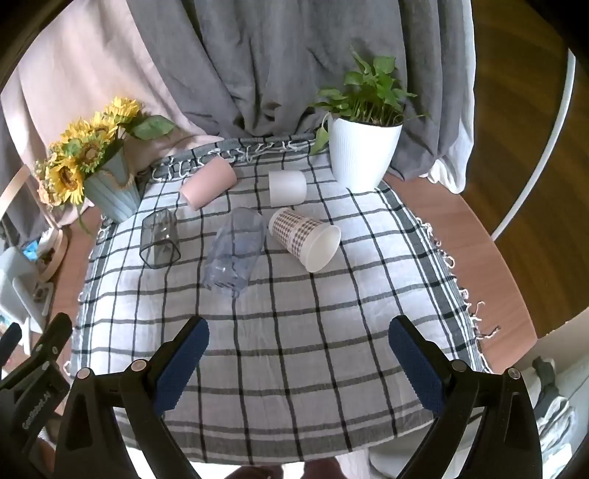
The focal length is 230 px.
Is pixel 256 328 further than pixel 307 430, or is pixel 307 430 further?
pixel 256 328

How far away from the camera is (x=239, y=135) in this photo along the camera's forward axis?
1.615 ft

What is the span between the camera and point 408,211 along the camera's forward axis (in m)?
0.392

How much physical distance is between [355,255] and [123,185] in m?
0.495

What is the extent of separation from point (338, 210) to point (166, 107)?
0.476 meters

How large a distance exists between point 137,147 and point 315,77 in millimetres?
454

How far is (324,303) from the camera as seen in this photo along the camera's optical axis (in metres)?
0.308

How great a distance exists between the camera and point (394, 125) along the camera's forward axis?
1.050 feet

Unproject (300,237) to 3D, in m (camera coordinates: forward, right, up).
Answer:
(0.302, 0.003, 0.021)

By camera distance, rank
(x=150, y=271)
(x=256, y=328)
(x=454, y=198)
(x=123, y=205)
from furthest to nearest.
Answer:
(x=454, y=198) > (x=123, y=205) > (x=150, y=271) > (x=256, y=328)

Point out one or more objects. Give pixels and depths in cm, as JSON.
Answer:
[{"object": "checked paper cup", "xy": [306, 238], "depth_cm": 29.6}, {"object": "white plant pot", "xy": [363, 155], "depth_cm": 36.3}, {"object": "sunflower pot", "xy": [110, 188], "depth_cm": 34.5}, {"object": "pink cup", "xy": [209, 183], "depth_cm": 40.0}, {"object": "white cup", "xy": [287, 188], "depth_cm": 37.8}, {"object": "checked cloth", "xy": [295, 332], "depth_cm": 28.5}]

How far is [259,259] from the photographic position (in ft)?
1.157

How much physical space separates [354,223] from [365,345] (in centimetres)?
21.1

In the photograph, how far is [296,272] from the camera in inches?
13.30

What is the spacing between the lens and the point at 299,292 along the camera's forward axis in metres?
0.318

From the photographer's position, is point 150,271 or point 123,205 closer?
point 150,271

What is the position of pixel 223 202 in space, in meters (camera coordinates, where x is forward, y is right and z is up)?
(0.433, -0.149, 0.103)

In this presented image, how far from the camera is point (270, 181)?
1.208 feet
